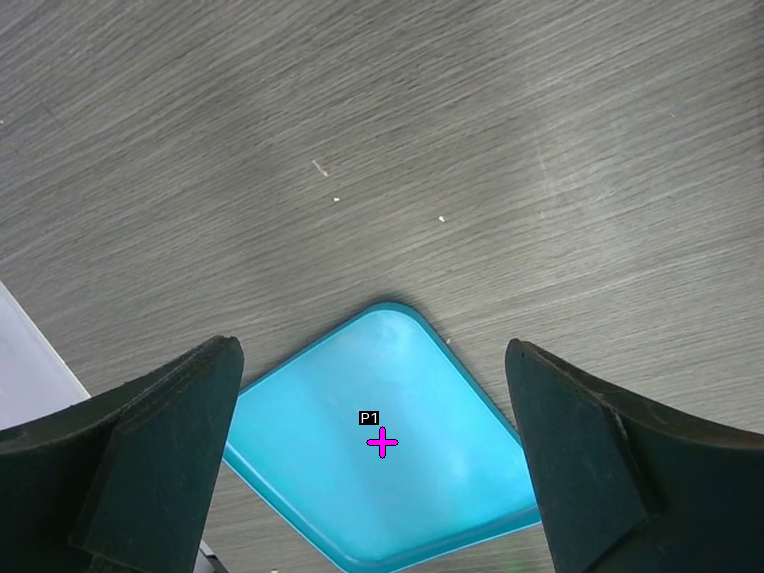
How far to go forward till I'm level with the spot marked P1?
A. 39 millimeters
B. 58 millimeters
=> A.
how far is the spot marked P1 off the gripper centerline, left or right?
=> 3 millimeters to the right
